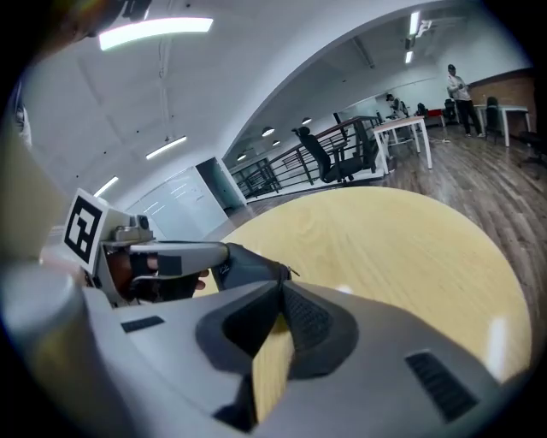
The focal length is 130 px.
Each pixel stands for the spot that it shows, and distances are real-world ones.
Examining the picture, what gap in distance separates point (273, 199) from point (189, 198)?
117.88 inches

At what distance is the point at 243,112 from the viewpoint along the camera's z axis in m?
2.559

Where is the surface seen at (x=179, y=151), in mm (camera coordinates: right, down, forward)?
(-3390, -2250, 3510)

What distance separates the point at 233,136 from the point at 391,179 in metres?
3.923

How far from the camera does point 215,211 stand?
4511 mm

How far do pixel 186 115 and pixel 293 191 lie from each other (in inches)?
151.16

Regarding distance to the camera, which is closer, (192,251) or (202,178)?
(192,251)

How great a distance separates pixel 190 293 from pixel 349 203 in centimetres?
30.3

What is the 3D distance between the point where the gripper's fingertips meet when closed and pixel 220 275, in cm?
5.9

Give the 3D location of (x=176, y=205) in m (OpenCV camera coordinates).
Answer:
(-3.453, -0.399, 3.728)

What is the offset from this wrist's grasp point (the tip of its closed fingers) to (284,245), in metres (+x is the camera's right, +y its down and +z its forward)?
(0.018, -0.002, 0.129)

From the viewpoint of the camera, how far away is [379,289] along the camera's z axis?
0.307 feet

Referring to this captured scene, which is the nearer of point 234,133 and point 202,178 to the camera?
point 234,133

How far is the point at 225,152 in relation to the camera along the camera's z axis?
4.116 m

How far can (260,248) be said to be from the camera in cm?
26.6

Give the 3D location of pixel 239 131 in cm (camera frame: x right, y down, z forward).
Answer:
(-102.8, -231.7, 302.5)

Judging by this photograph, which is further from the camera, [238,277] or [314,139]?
[314,139]

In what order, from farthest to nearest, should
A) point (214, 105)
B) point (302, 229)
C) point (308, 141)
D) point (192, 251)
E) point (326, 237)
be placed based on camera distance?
1. point (214, 105)
2. point (308, 141)
3. point (302, 229)
4. point (326, 237)
5. point (192, 251)

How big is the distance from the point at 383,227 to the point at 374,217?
0.027 m

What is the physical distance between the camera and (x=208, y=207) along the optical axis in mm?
4347

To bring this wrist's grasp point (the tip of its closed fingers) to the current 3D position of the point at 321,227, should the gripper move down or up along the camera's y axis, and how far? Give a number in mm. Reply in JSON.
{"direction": "up", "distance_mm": 36}

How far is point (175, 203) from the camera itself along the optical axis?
12.161 feet

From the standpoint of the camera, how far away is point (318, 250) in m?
0.181

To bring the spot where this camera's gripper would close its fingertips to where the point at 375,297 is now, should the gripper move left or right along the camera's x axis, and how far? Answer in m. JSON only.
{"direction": "right", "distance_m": 0.097}

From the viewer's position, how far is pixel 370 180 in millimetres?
1718

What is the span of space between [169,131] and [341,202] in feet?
16.274

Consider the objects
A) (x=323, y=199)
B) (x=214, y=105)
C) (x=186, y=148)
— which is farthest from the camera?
(x=186, y=148)
